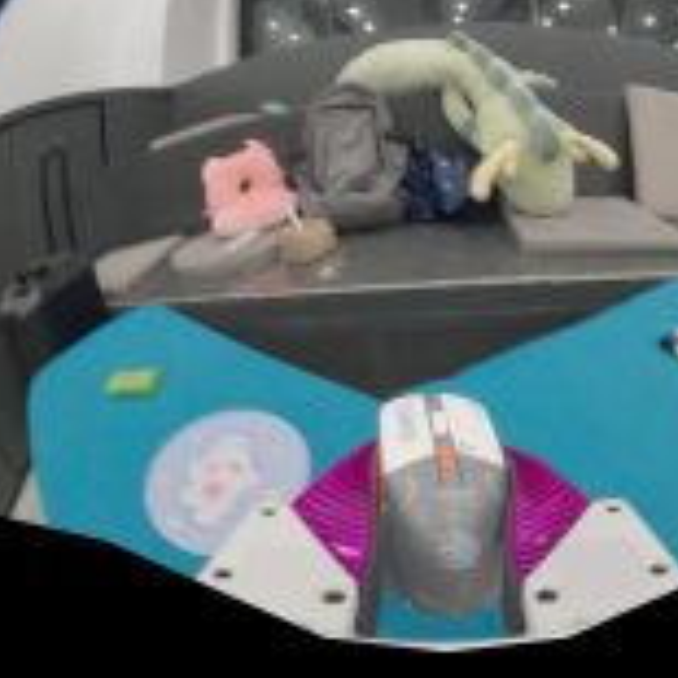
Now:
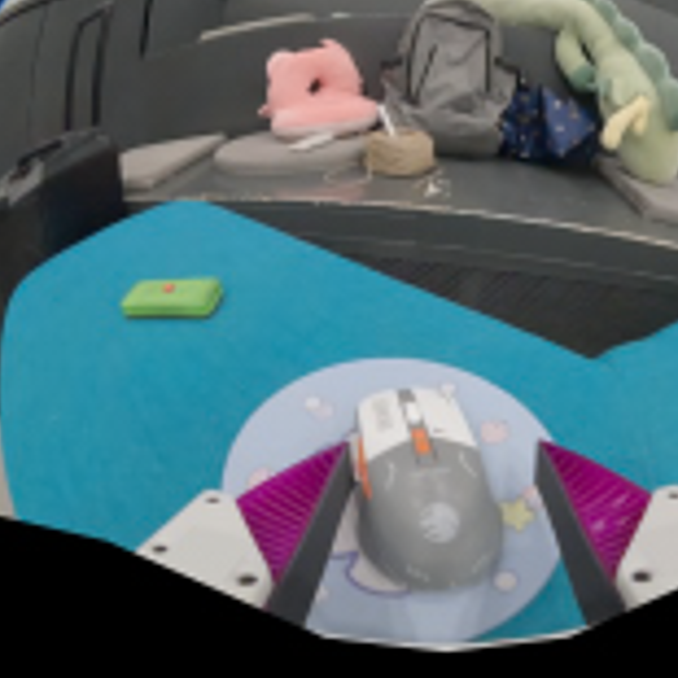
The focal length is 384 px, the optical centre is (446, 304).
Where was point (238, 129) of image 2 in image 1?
[193, 227]
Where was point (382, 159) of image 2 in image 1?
[291, 251]
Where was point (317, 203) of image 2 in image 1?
[237, 298]
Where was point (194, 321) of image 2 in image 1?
[146, 399]
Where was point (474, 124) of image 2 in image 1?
[370, 200]
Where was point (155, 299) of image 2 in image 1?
[122, 385]
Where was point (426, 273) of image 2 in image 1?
[326, 341]
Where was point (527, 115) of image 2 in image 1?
[419, 180]
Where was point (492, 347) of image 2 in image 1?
[305, 399]
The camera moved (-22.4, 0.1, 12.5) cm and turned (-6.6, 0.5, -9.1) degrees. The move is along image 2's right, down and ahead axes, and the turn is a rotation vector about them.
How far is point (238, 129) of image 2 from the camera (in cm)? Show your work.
In image 1: (193, 227)
Lens distortion: too large to triangulate
Depth by eye ≈ 100.1 cm
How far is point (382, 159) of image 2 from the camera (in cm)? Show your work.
In image 1: (291, 251)
Lens distortion: too large to triangulate
Depth by eye ≈ 72.4 cm
